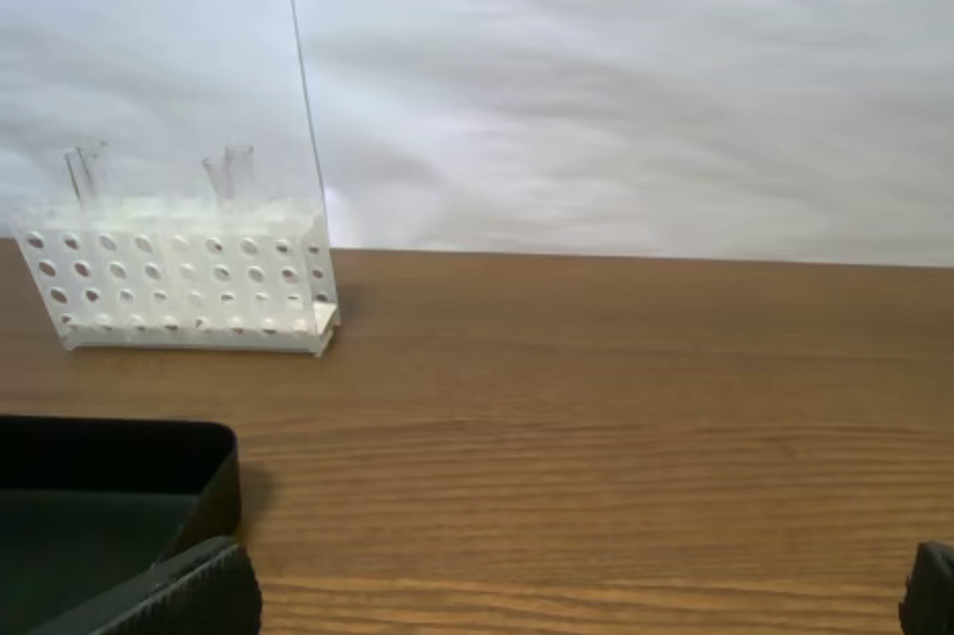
- the rack located at (185, 277) horizontal offset from tool tip (cm): 26.0 left
- forward reach from the fingertips to the rack located at (185, 277) (cm): 33.1
